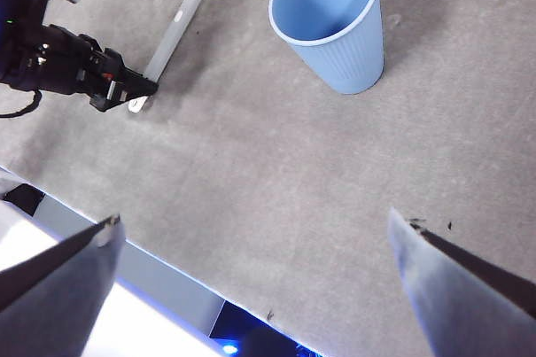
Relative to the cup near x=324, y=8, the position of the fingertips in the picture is lower.
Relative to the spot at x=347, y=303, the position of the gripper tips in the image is higher.
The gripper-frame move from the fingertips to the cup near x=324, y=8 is 5.8 centimeters right, 6.0 centimeters up and 25.9 centimeters forward.
